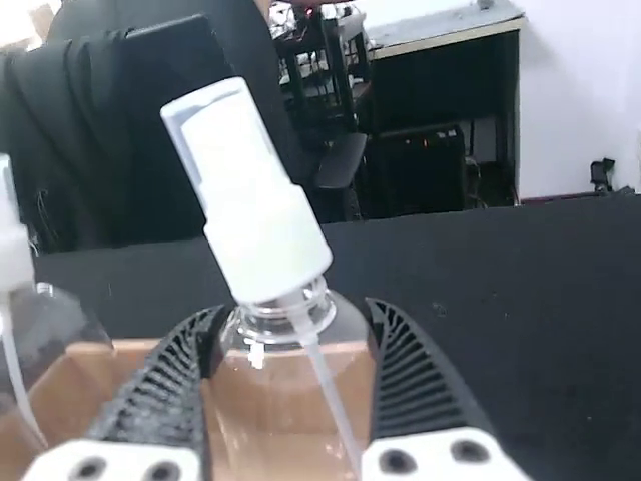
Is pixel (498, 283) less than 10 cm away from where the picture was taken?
No.
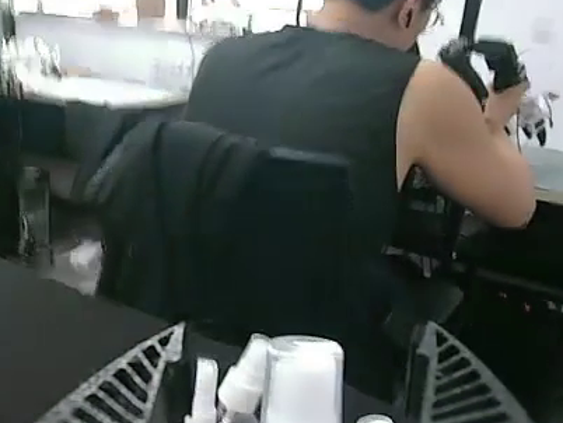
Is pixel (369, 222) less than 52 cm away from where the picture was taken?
No.
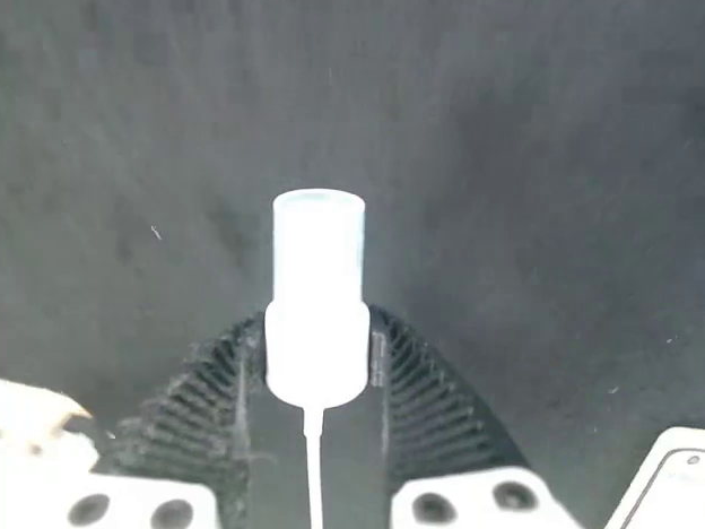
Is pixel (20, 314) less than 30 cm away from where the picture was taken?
Yes.
